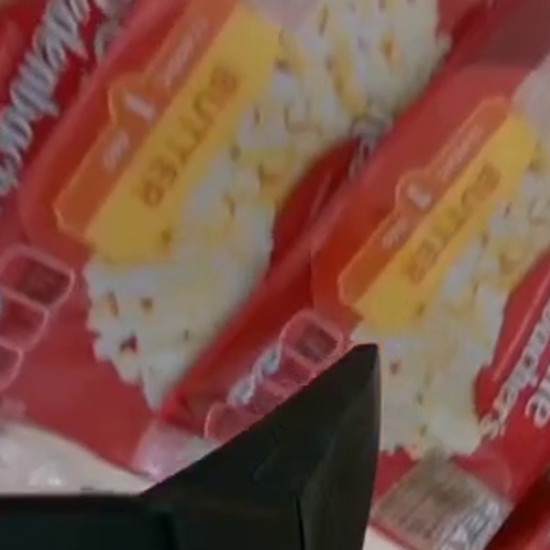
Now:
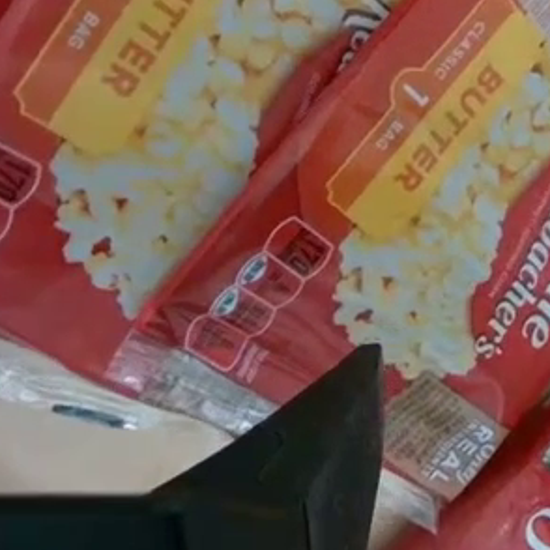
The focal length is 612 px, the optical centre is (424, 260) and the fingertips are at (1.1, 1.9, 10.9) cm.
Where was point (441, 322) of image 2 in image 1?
[446, 404]
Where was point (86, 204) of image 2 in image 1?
[115, 306]
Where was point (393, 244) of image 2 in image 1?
[400, 333]
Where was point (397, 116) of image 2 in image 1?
[402, 215]
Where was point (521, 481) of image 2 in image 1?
out of view
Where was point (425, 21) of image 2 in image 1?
[427, 128]
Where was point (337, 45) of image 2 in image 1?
[346, 152]
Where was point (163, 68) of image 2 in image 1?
[187, 179]
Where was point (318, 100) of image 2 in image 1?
[329, 202]
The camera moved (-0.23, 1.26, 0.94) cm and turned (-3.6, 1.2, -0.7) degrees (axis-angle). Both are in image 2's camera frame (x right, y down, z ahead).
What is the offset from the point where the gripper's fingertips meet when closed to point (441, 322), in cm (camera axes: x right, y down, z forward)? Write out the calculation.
Same point in image 1: (446, 404)
Lens distortion: small
With the camera's turn undone = (446, 404) rotated by (3.6, -1.2, 0.7) degrees = (431, 364)
Parallax in y = 364 - 322 = 42 px
Pixels from centre = 364 - 260 = 104 px
Depth = (focal length × move down - pixels from centre × move ahead) / parallax = (612 × 1.26 - 104 × 0.94) / 42 = (771.12 - 97.76) / 42 = 673.36 / 42 = 16.0 cm
Right of the camera = (x - centre x) × depth / focal length = (441 - 424) × 16.0 / 612 = 0.4 cm
Down from the camera = (y - centre y) × depth / focal length = (322 - 260) × 16.0 / 612 = 1.6 cm
From the fingertips = (right, down, depth) - fingertips = (0.4, 1.6, 16.0) - (1.1, 1.9, 10.9) = (-0.7, -0.3, 5.1) cm
Would closing now pinch that exact spot? no
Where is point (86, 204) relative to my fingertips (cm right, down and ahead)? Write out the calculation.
Same point in image 1: (115, 306)
Lens distortion: small
With the camera's turn undone = (115, 306) rotated by (3.6, -1.2, 0.7) degrees = (99, 264)
Parallax in y = 264 - 204 = 60 px
Pixels from centre = 264 - 260 = 4 px
Depth = (focal length × move down - pixels from centre × move ahead) / parallax = (612 × 1.26 - 4 × 0.94) / 60 = (771.12 - 3.76) / 60 = 767.36 / 60 = 12.8 cm
Right of the camera = (x - centre x) × depth / focal length = (86 - 424) × 12.8 / 612 = -7.1 cm
Down from the camera = (y - centre y) × depth / focal length = (204 - 260) × 12.8 / 612 = -1.2 cm
From the fingertips = (right, down, depth) - fingertips = (-7.1, -1.2, 12.8) - (1.1, 1.9, 10.9) = (-8.2, -3.1, 1.9) cm
Would closing now pinch that exact spot? no
